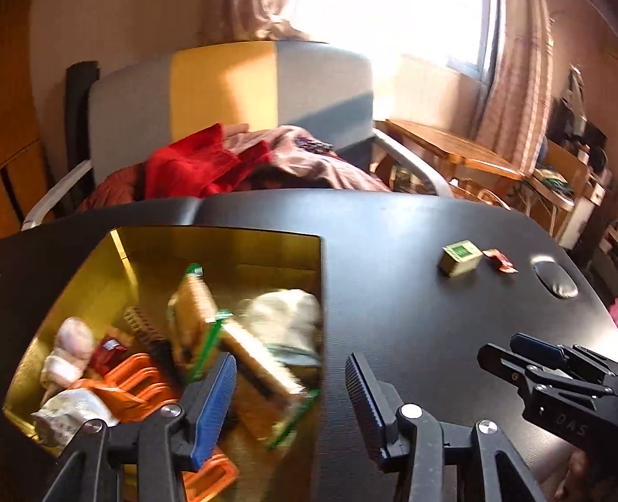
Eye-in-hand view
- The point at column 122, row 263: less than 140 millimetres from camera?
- no
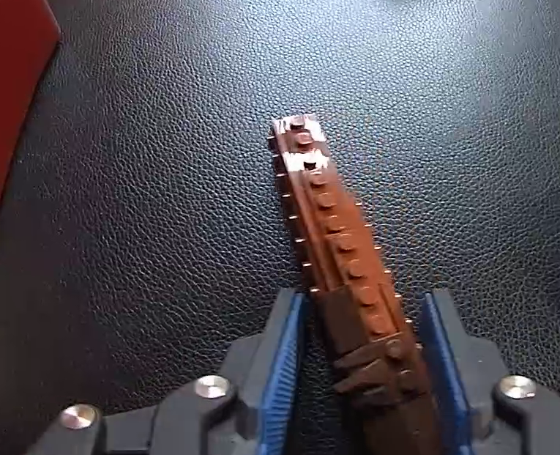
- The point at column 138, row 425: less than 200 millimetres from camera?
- yes
